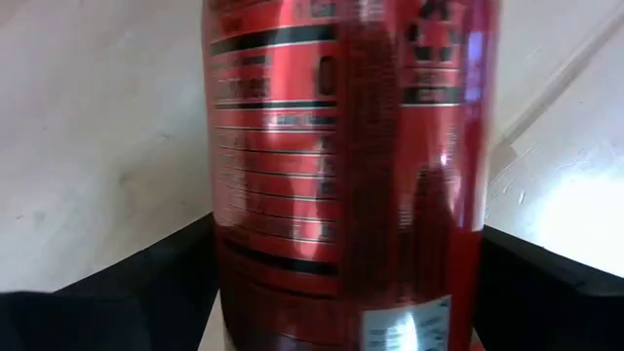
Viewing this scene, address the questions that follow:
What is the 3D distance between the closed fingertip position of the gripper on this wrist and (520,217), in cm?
9.4

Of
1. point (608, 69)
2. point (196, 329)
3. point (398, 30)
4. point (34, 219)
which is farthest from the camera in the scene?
point (608, 69)

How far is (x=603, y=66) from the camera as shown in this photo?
0.141m

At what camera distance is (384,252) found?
0.065m

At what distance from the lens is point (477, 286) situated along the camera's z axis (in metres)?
0.081

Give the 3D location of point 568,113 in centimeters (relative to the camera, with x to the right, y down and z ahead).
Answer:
(11.7, -2.7, 14.2)

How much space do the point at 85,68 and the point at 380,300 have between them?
111mm

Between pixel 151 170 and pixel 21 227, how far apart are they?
45 millimetres

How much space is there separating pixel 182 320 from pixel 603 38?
0.196m

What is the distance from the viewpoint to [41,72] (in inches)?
3.84

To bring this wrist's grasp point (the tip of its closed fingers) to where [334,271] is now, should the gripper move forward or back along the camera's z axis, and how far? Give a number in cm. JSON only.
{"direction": "back", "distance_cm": 4.4}

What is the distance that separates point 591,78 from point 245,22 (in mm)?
159

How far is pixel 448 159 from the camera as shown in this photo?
6.7 cm

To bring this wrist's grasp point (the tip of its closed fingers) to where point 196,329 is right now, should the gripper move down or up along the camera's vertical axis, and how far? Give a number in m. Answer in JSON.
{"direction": "down", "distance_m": 0.022}

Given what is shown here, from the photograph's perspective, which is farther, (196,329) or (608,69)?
(608,69)

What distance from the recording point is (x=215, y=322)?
4.86 inches

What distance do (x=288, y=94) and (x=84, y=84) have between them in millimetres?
79

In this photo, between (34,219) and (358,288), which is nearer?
(358,288)

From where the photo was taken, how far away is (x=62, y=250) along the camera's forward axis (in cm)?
10.8

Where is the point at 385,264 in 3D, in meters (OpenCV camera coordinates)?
(0.015, 0.019, 0.065)

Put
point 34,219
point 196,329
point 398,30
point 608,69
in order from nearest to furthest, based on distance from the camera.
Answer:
point 398,30, point 196,329, point 34,219, point 608,69

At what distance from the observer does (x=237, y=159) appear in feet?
0.232

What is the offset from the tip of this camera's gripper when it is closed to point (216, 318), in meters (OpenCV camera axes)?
(-0.047, 0.038, 0.014)

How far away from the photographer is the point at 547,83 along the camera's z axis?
13.7cm

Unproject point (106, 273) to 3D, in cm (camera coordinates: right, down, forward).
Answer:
(-4.1, 2.0, 6.4)

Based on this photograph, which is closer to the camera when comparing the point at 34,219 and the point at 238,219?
the point at 238,219

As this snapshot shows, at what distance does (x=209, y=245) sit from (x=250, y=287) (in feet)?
0.067
